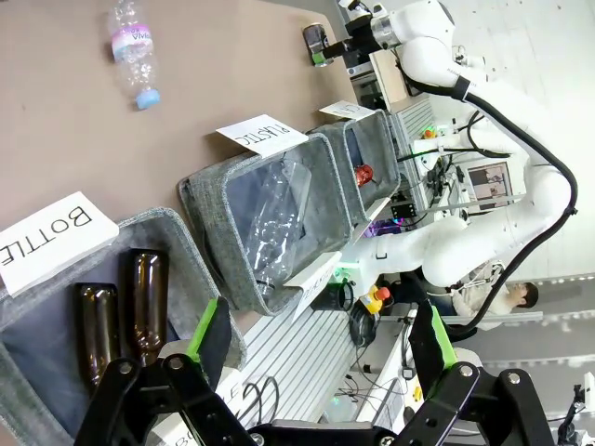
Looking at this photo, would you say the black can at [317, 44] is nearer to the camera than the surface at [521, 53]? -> Yep
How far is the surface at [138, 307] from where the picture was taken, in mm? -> 361 mm
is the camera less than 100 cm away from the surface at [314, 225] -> Yep
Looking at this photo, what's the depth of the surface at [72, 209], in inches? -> 12.1 in
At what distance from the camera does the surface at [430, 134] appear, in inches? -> 80.1 in
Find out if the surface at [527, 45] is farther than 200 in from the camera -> Nope
